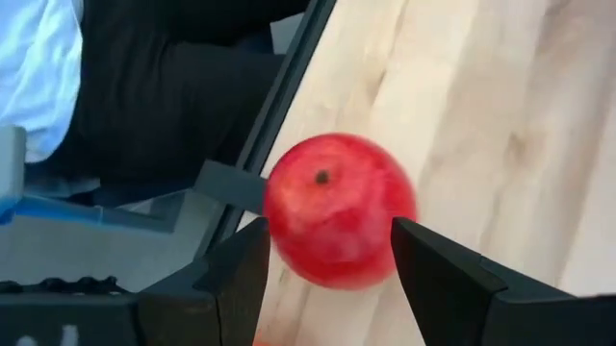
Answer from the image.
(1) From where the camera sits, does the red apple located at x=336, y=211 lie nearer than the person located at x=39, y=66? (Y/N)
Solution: Y
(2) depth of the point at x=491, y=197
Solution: 197mm
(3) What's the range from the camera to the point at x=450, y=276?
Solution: 72mm
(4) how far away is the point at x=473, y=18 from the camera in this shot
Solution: 229mm
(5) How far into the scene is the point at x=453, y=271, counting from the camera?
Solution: 70mm
